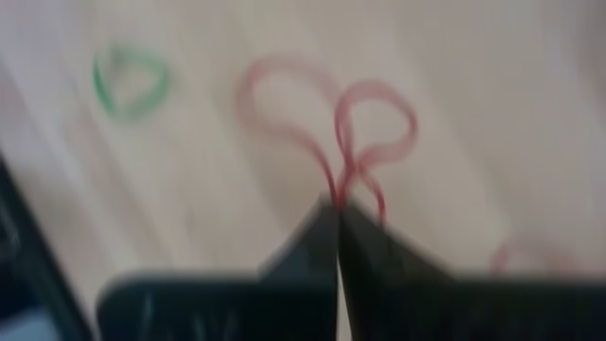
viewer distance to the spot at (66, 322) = 10 in.
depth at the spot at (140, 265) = 10 in.
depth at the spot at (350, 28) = 9 in.
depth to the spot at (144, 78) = 9 in.
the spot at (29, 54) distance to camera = 10 in.
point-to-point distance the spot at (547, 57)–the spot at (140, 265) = 13 in.
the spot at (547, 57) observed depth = 8 in.
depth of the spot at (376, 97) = 9 in.
